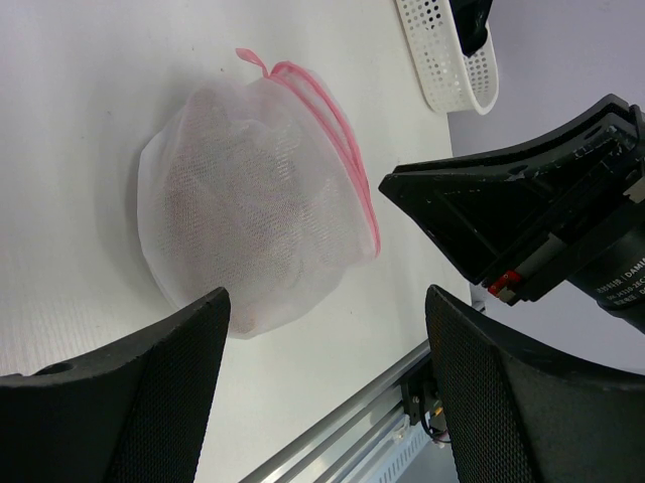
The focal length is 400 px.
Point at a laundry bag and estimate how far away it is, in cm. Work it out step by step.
Location: (254, 203)
Endpoints: (154, 276), (347, 120)
Apparent size = √((347 − 154)² + (276 − 120)²) = 248 px
True size ≈ 16.1 cm
Distance = focal length × true size / apparent size = 400 × 16.1 / 248 = 26.0 cm
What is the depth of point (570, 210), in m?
0.169
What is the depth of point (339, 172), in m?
0.240
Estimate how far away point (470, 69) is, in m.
0.791
